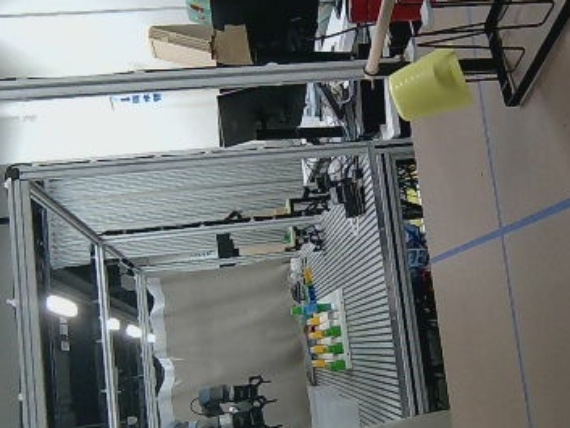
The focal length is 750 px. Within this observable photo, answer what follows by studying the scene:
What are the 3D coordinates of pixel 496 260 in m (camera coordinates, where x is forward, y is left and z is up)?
(1.032, -0.300, -0.066)

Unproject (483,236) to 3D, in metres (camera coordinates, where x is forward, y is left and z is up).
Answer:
(1.077, -0.293, -0.033)

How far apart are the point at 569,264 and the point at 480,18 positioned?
383 mm

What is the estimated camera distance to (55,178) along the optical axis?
7.031 ft

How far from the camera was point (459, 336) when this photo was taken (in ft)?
4.104

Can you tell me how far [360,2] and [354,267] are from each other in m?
1.311

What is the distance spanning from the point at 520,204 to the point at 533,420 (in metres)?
0.290

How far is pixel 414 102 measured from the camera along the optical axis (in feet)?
2.781

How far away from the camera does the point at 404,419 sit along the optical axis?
6.233 ft

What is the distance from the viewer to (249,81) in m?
1.435

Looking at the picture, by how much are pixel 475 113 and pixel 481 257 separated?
0.703 ft

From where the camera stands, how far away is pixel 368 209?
215.4 centimetres

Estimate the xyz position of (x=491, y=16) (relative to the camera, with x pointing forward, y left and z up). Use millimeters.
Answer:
(937, -263, 252)

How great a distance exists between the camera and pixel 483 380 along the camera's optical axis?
1.143 meters

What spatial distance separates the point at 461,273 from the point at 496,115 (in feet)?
1.062

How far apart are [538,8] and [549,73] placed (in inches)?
2.93

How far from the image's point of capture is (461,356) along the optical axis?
4.104ft

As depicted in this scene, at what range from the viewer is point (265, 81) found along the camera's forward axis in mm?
1436
